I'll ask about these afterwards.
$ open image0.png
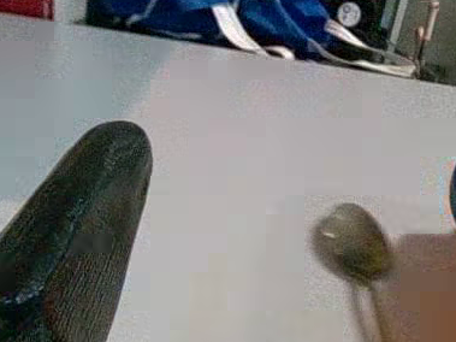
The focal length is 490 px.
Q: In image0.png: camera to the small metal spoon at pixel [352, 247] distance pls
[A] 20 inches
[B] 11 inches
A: [B] 11 inches
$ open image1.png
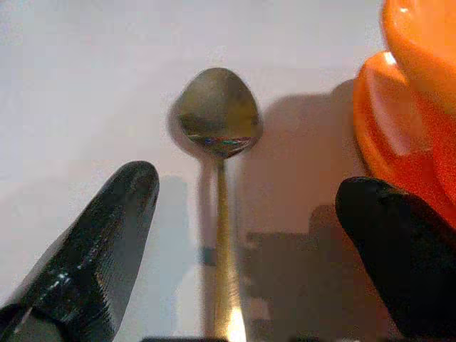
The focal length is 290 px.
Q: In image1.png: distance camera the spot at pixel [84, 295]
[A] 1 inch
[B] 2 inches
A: [B] 2 inches
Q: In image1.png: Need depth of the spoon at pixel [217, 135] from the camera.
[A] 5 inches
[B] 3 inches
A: [A] 5 inches
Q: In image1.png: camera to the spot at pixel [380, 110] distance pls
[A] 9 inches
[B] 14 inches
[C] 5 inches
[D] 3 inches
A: [C] 5 inches
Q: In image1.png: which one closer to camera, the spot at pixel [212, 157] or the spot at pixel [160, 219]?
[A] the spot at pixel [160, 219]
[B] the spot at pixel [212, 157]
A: [A] the spot at pixel [160, 219]
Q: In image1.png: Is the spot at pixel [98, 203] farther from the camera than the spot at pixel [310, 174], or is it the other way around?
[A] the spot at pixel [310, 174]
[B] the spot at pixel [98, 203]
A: [A] the spot at pixel [310, 174]
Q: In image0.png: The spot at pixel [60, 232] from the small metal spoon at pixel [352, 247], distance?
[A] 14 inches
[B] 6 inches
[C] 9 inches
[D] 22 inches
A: [C] 9 inches
